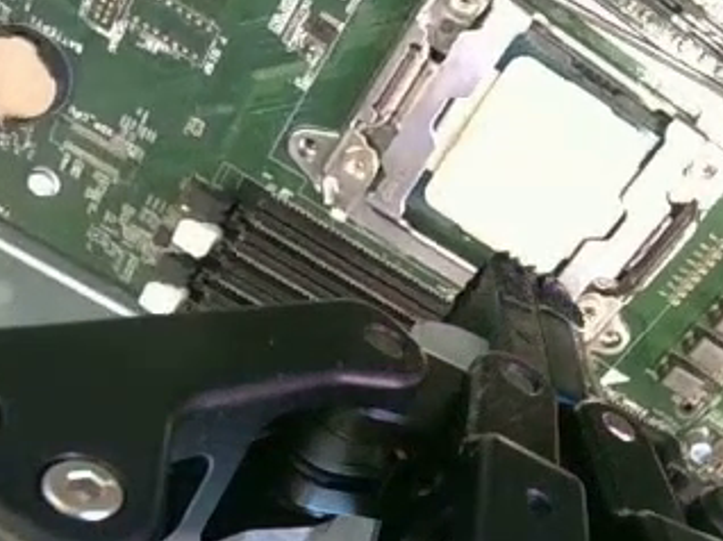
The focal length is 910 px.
d(the cpu at <539, 167>, point <101, 148>) (centimetres) = 10.9
point <380, 78> depth value (centimetres) = 21.2
the cpu at <539, 167> camera range (centimetres) = 21.3
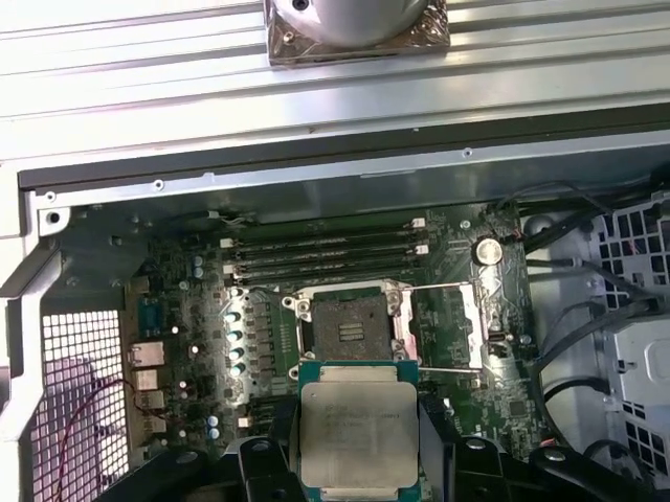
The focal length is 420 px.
d(point <161, 474>, the cpu cover at <447, 327>) (centimetres) = 26.3
the cpu cover at <447, 327> depth value (centimetres) = 32.4
point <606, 438> camera range (centimetres) = 32.9
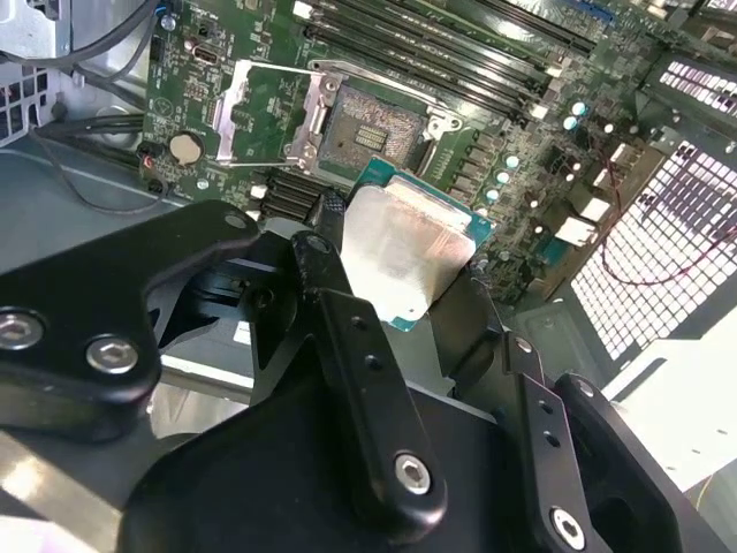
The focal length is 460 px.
d(point <461, 442>, point <493, 440>) (centimetres) = 0.8
point <20, 433> depth value (centimetres) = 5.7
point <461, 442> camera range (centimetres) = 8.0
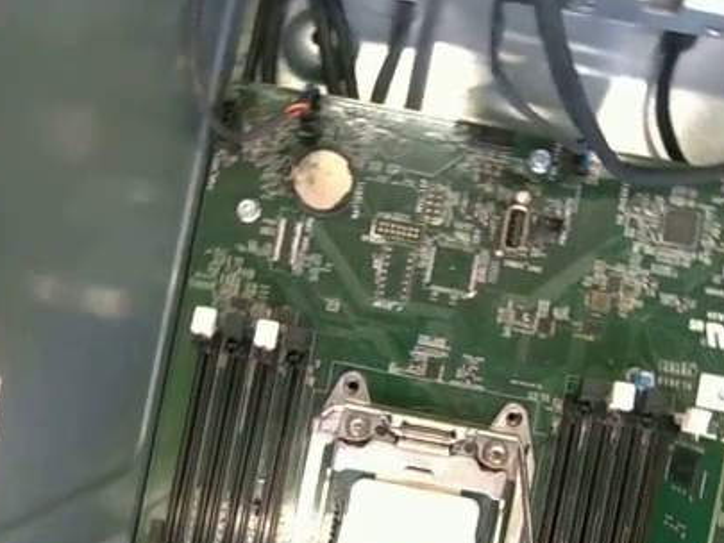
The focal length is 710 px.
d(the grey case wall at <38, 242>, the silvery cpu cover at <422, 429>) (centimetres) = 13.4
the silvery cpu cover at <422, 429> depth value (centimetres) = 23.1
the grey case wall at <38, 242> camera range (centimetres) = 14.7
